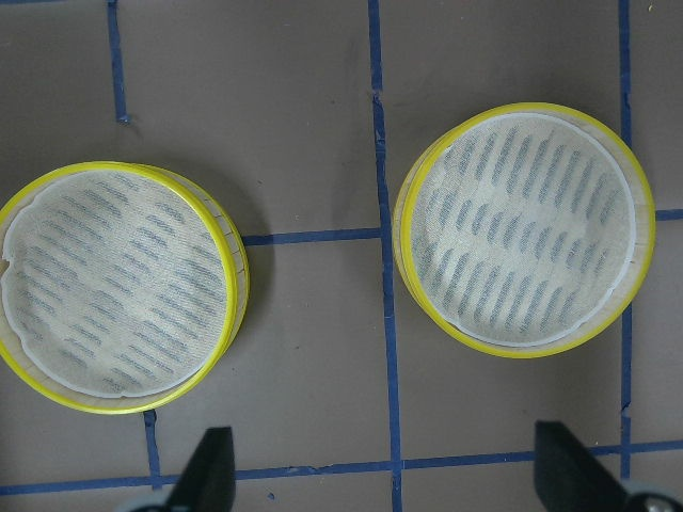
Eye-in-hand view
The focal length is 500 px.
Need depth of pixel 540,323 from the camera.
(A) 72 millimetres (B) 252 millimetres (C) 474 millimetres (D) 134 millimetres
(C)
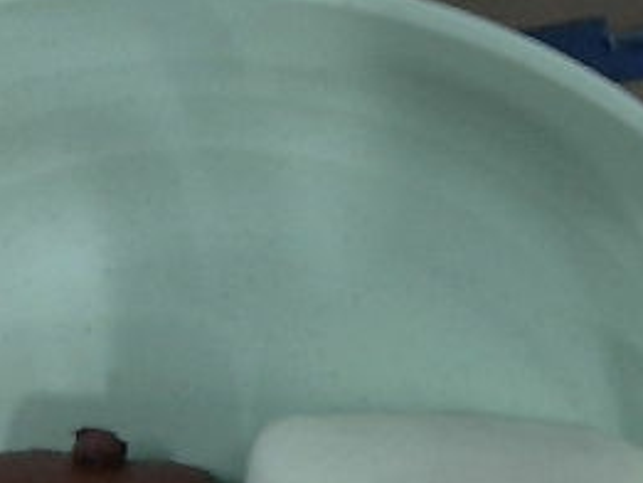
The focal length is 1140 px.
Need depth of pixel 525,11 from the camera.
(A) 160 millimetres (B) 111 millimetres (C) 229 millimetres
(A)
